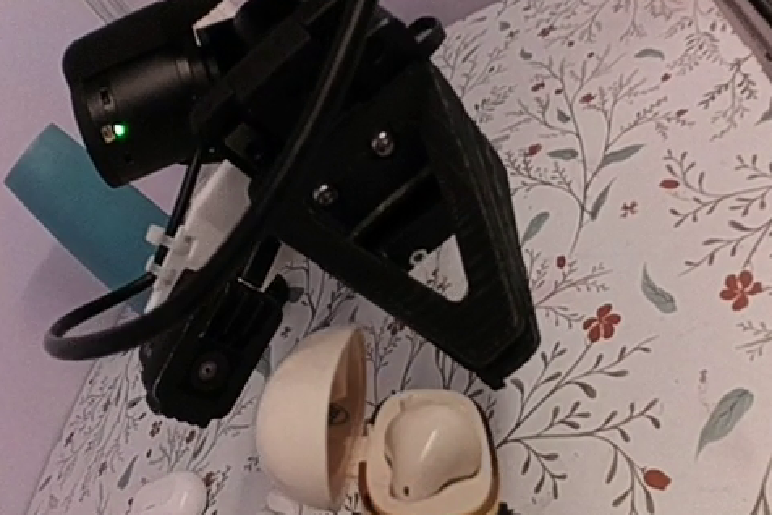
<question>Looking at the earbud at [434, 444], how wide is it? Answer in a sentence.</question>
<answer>From the image, the width of the earbud at [434, 444] is estimated at 1.4 centimetres.</answer>
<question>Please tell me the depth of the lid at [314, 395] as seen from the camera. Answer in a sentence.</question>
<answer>From the lens, the lid at [314, 395] is about 8.2 centimetres away.</answer>
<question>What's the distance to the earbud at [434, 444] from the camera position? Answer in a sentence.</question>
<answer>Relative to the camera, the earbud at [434, 444] sits at a depth of 7.8 centimetres.</answer>
